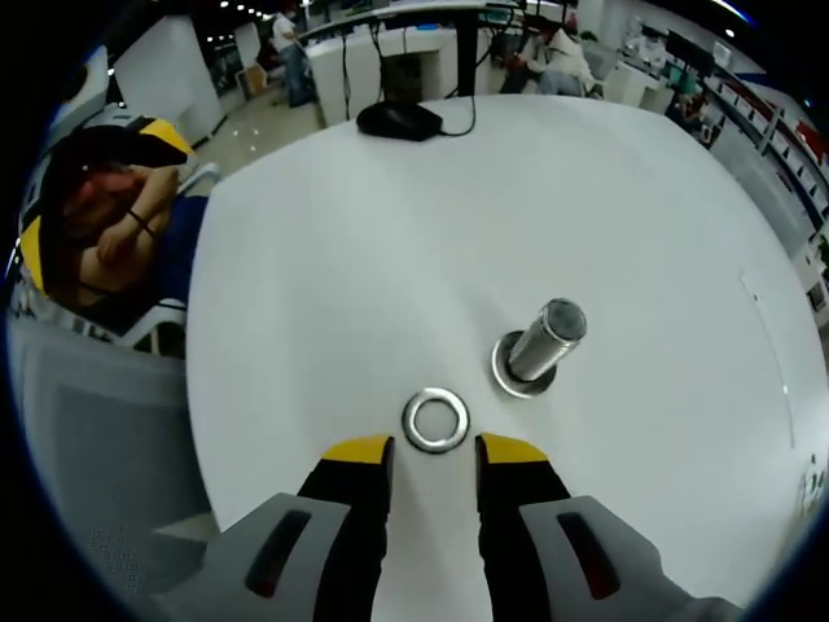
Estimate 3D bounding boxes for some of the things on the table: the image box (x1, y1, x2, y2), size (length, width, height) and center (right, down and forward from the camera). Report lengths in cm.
- silver metal bolt: [491, 298, 587, 398], [3.5, 2.4, 6.7], [5.2, 2.0, 11.4] cm

